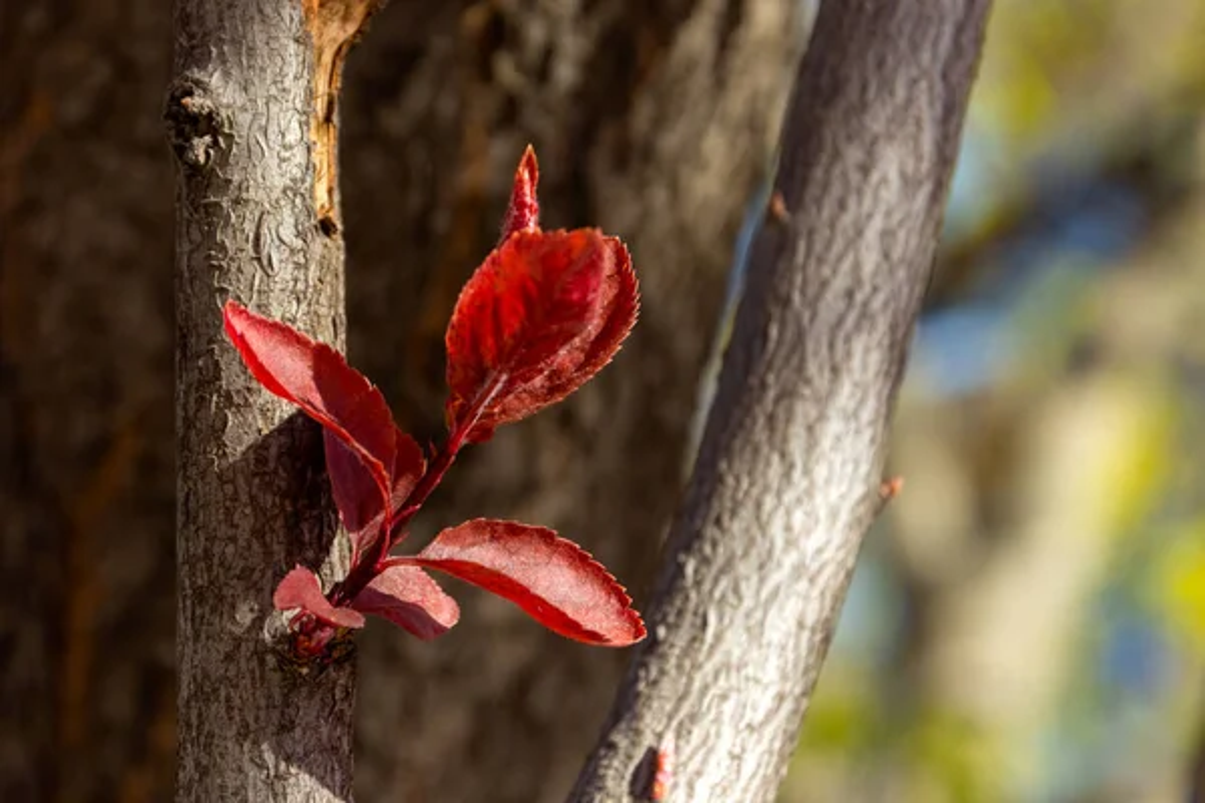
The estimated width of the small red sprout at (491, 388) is 59 millimeters.
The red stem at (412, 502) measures 2 millimeters across.
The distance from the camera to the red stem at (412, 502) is 265 millimeters.
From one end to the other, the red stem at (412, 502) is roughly 33 millimeters.
